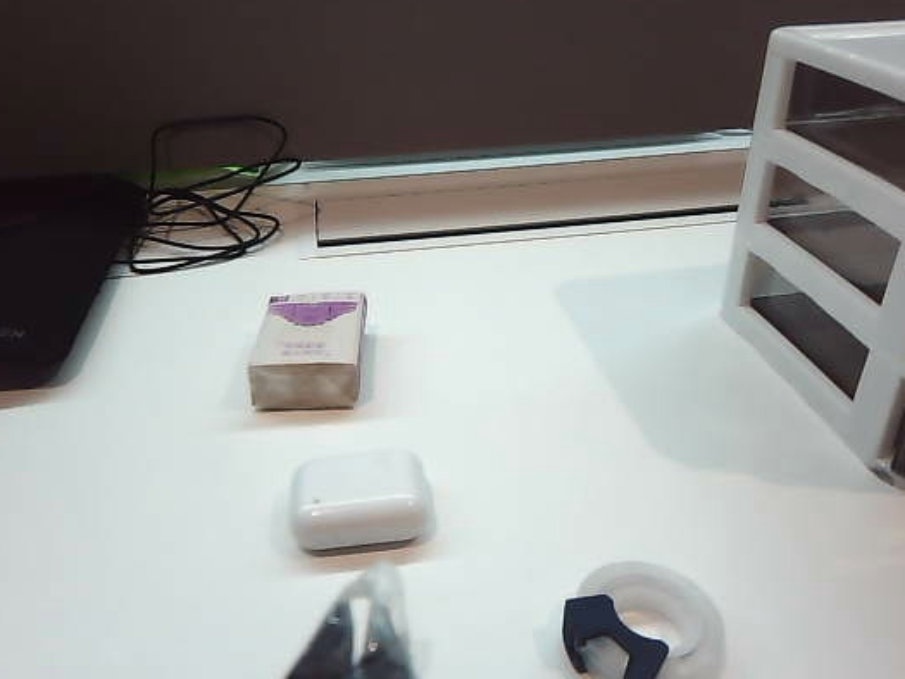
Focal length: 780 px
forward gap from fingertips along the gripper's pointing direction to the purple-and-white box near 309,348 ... 266 millimetres
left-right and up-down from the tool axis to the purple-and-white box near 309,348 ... Left: 56 millimetres, then down: 119 millimetres
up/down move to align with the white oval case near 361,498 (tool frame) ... Down: 128 millimetres
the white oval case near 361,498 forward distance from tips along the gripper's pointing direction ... 168 millimetres
